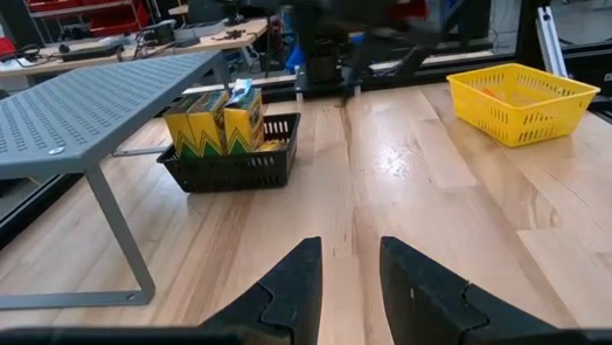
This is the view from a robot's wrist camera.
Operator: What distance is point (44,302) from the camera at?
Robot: 331 mm
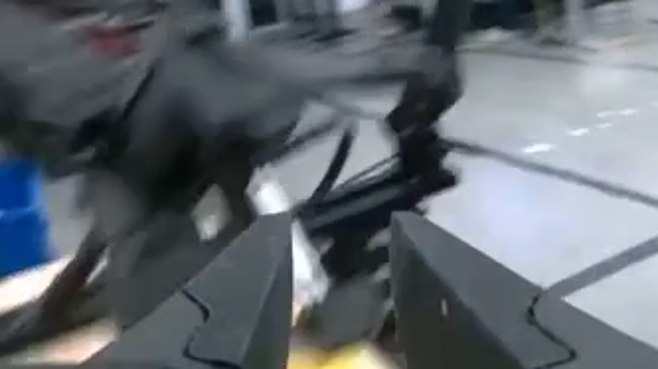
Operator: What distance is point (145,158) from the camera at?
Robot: 288 mm
